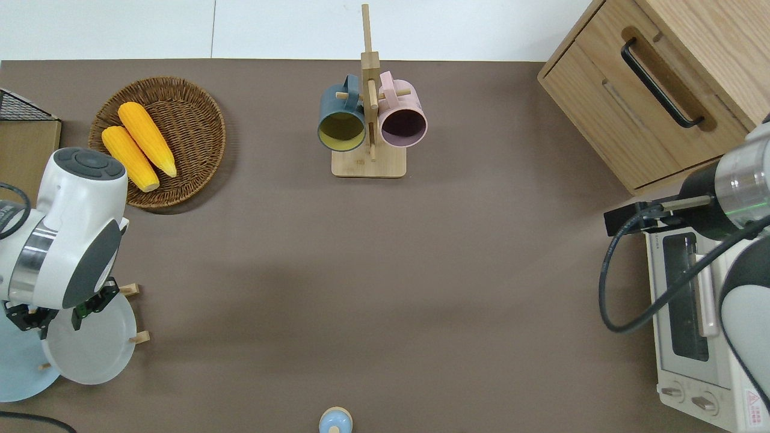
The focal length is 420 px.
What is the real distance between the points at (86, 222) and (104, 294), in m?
0.262
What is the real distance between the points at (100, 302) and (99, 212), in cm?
27.3
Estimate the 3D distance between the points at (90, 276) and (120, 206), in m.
0.101
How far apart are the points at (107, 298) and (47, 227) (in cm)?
27.9
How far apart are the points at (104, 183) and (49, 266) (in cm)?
10.2
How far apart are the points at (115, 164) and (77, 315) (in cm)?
32.0
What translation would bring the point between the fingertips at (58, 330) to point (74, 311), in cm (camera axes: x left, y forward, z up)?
-2.8, -0.3, 3.0
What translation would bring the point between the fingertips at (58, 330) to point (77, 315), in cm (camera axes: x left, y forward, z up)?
-3.4, -0.6, 2.5
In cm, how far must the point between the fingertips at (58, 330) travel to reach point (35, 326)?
5.5
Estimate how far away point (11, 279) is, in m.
0.398
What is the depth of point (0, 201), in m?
0.417
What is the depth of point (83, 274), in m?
0.426
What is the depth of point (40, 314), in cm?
60.4
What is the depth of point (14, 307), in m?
0.560
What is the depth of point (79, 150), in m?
0.471
